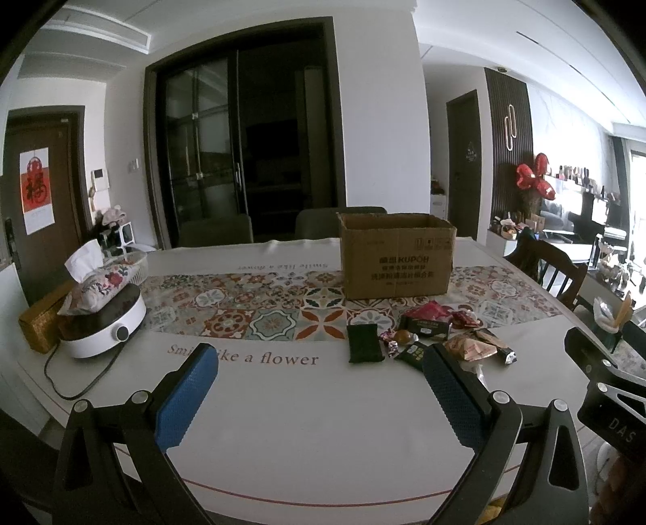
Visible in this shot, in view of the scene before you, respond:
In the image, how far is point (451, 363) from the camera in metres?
0.085

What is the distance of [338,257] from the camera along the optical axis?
756 millimetres

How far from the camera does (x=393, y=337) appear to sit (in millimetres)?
383

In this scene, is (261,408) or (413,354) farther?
(413,354)

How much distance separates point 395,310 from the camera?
0.467m

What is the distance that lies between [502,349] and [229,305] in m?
0.541

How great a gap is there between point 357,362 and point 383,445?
0.141m

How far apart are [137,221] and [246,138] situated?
1.194 meters

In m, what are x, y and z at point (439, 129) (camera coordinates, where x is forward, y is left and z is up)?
(3.133, -1.900, 2.312)

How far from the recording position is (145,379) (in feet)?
1.005

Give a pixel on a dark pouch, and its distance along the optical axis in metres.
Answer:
(364, 343), 0.373 metres

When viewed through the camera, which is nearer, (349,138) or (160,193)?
(349,138)

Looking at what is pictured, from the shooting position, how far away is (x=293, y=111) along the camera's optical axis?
4.993 feet

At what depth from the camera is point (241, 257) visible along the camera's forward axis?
81.3cm

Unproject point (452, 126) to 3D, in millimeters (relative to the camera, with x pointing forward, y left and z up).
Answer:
(2801, -1964, 2191)

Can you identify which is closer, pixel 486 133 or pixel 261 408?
pixel 261 408

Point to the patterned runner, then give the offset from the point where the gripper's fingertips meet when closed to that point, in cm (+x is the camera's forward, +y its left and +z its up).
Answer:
[258,306], offset (38.2, 13.0, -3.4)

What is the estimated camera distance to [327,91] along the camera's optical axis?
4.446 ft

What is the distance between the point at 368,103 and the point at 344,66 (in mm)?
316
